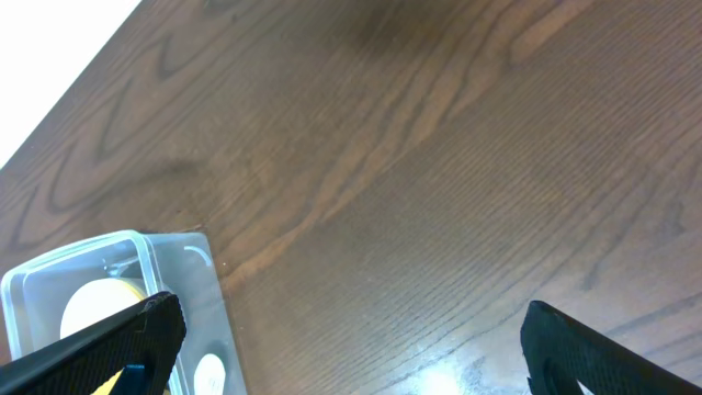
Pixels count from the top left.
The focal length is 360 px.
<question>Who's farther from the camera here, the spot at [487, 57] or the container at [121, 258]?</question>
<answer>the container at [121, 258]</answer>
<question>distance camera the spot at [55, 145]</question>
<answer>approximately 45.8 cm</answer>
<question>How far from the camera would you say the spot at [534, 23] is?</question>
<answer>approximately 29.3 cm</answer>
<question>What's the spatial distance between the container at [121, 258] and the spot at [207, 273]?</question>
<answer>approximately 8.6 cm</answer>
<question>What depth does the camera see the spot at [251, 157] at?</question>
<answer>approximately 37.2 cm</answer>
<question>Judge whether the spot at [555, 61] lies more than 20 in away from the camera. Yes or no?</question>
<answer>no</answer>
